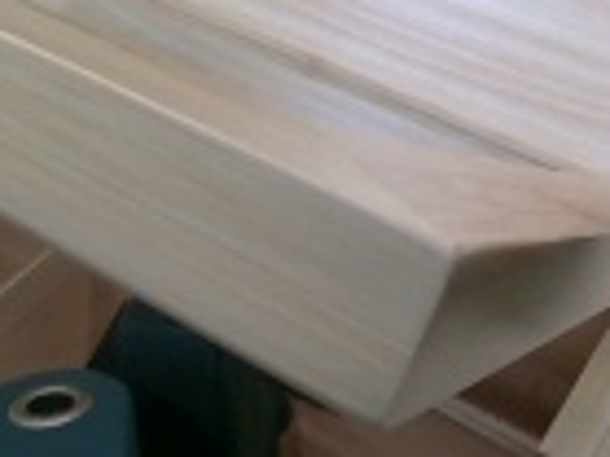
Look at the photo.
How far away does the lid at (125,138) sit from the point where this was shot in cm?
Answer:
6.9 cm
How far away does point (147,169) sit from the point where this was shot in cm?
Answer:
6.8 cm
How far away does point (467,419) sit from the point where this was shot in cm?
Answer:
22.6 cm
How far away does point (138,406) sit from the point where this was shot in cm?
Answer:
7.2 cm
